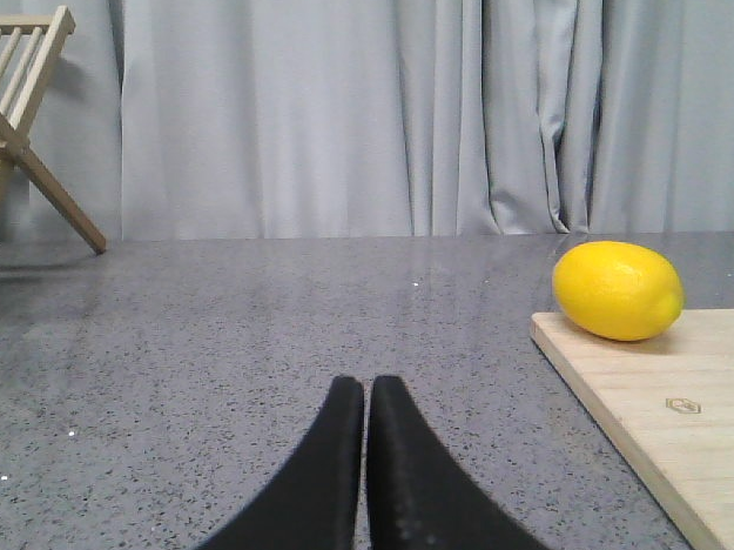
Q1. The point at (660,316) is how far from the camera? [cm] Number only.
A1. 35.8

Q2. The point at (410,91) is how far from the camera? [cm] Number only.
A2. 73.7

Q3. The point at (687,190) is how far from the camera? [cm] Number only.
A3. 79.4

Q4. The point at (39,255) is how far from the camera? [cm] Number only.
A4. 68.7

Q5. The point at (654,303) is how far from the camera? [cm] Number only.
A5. 35.6

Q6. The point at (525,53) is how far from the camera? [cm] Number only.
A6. 68.4

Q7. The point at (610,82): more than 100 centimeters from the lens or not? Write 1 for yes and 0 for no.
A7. 0

